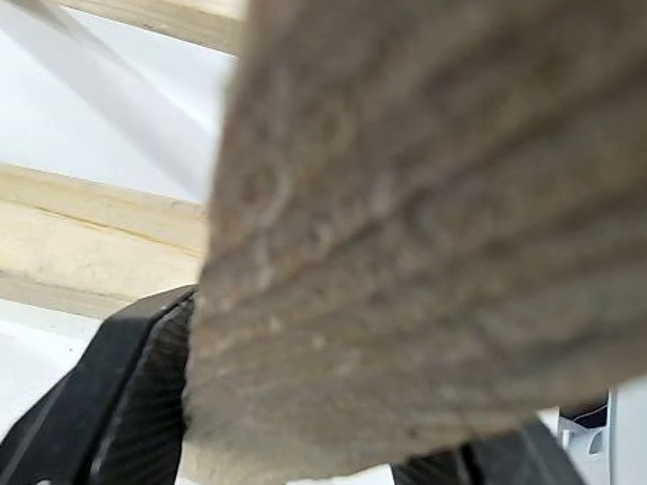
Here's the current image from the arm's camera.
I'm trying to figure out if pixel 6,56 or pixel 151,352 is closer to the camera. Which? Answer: Pixel 151,352
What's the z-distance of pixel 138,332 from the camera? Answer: 6.4 cm
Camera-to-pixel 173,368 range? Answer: 6.8 cm
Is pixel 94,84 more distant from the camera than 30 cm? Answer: No
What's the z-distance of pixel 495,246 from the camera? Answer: 4.2 cm
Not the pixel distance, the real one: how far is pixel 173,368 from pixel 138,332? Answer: 0.9 cm
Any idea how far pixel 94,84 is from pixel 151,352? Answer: 22.2 cm
